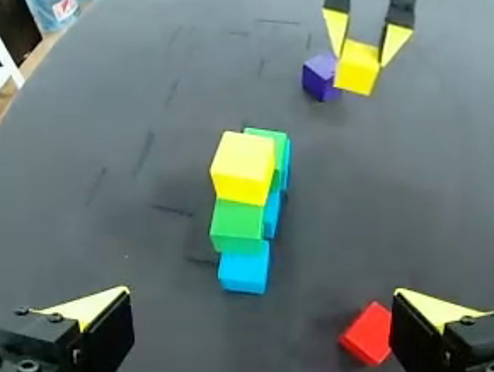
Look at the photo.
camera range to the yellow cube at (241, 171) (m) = 0.20
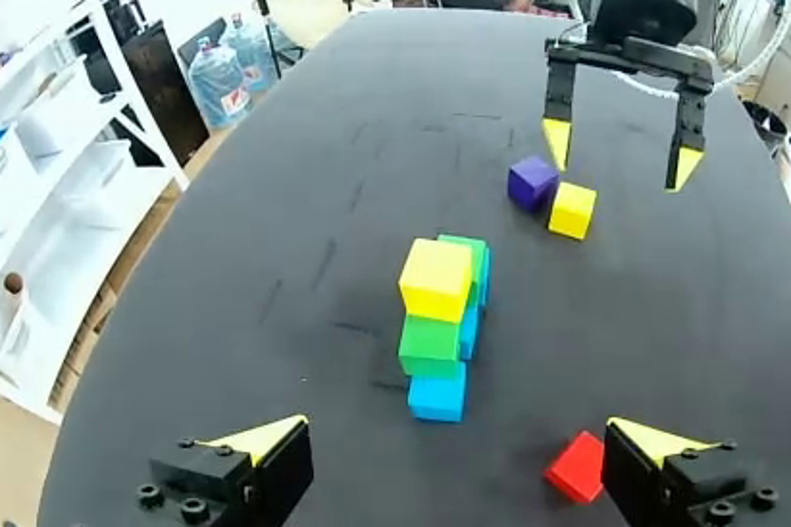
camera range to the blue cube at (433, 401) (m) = 0.22
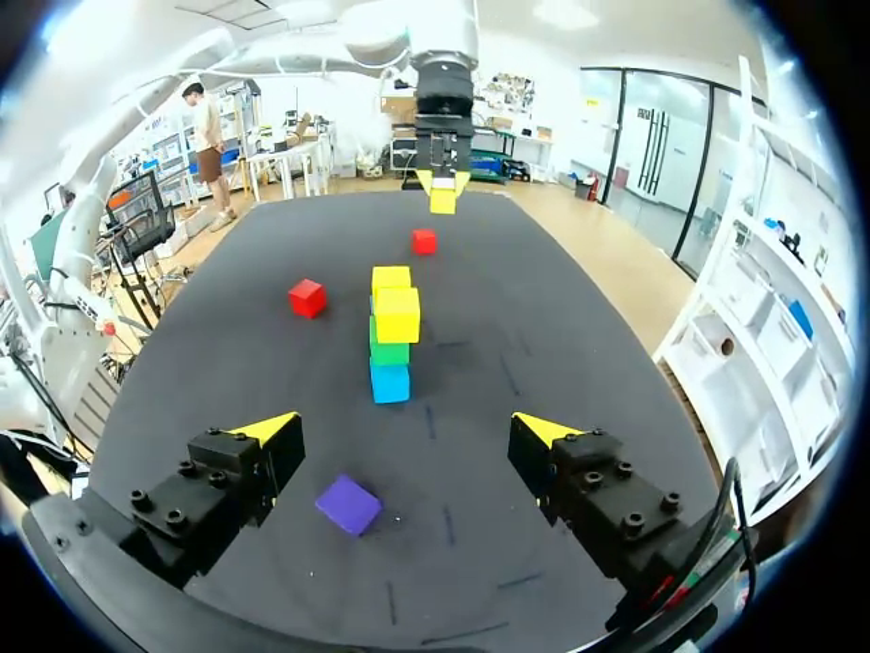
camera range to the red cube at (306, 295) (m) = 0.30
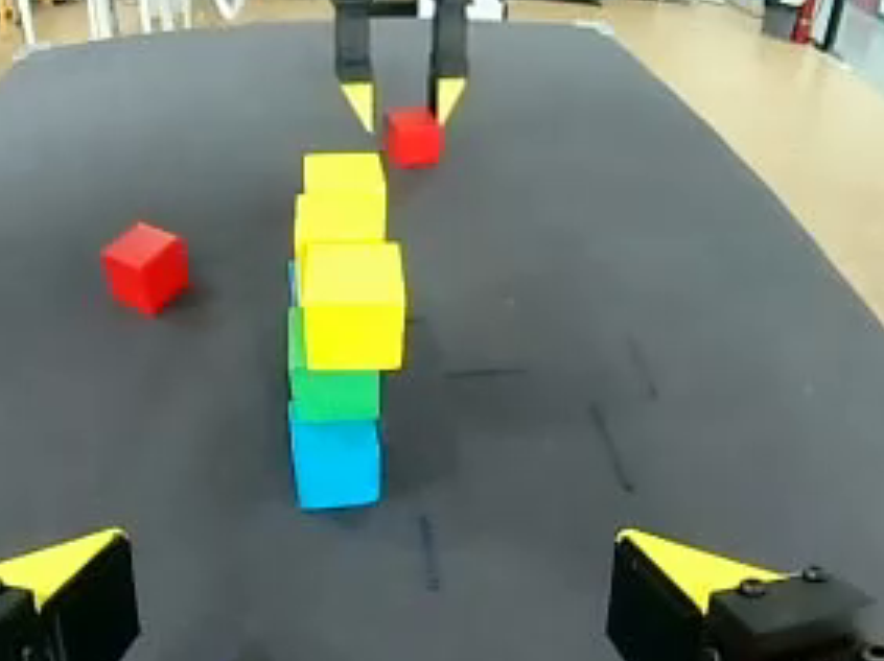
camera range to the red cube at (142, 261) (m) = 0.30
